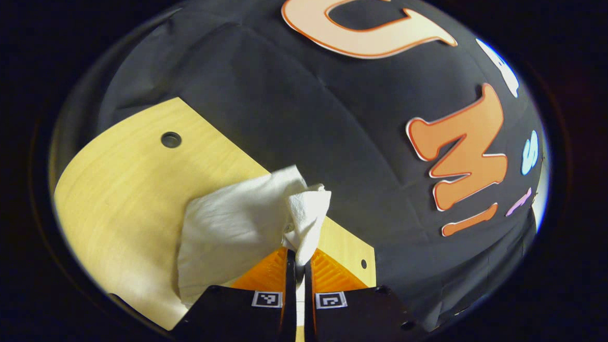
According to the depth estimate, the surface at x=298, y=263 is 100 millimetres from the camera.
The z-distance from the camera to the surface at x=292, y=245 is 117 millimetres.
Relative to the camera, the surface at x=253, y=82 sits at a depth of 334 millimetres.
